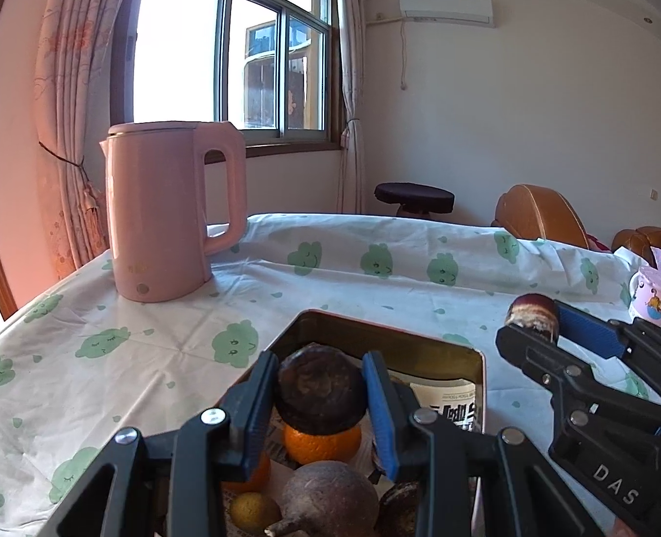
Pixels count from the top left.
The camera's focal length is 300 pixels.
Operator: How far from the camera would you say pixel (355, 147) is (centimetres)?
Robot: 222.8 centimetres.
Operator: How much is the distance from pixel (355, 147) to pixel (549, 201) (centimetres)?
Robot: 151.9 centimetres.
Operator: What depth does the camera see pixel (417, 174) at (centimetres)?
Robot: 239.0 centimetres.
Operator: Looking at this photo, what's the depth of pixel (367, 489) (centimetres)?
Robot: 10.8 centimetres.
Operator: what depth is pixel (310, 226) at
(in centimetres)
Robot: 42.6 centimetres.
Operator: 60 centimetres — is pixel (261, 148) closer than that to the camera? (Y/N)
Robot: N.
